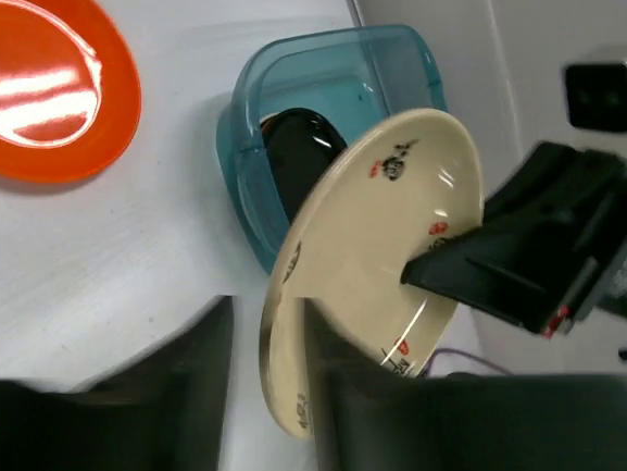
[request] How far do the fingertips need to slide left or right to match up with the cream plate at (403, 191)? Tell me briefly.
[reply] 60 mm to the right or so.
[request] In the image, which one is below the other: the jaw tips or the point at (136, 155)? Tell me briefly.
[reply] In the image, the jaw tips are below the point at (136, 155).
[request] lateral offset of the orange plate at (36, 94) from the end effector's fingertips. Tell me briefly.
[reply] 163 mm to the left, roughly.
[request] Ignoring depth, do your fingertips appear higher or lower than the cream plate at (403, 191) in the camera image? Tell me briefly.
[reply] In the camera image, the fingertips appear lower than the cream plate at (403, 191).
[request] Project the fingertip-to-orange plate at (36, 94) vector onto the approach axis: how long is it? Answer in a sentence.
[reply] It's 189 mm.
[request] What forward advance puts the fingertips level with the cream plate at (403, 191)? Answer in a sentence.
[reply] It's 61 mm.
